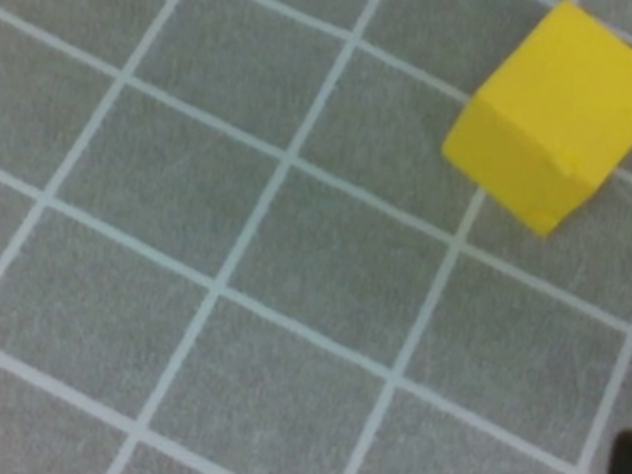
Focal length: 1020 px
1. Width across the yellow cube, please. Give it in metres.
0.048 metres
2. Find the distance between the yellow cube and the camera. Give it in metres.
0.235 metres
